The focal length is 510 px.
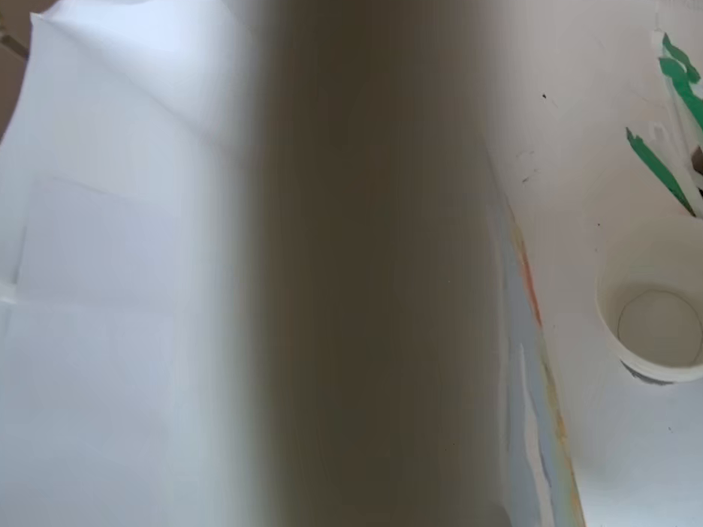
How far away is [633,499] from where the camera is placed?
344 millimetres

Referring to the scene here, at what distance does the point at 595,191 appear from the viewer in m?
0.441

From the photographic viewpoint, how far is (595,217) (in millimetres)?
432

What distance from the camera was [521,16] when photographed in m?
0.555

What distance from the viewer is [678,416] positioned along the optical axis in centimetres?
34.7

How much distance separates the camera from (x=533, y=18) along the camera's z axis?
1.795 ft

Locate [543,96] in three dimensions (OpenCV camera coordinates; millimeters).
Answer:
(205, -166, 503)

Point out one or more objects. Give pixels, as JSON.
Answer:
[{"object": "black cup", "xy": [673, 308]}]

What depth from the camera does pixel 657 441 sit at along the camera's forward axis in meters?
0.348

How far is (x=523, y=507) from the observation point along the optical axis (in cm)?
11.4
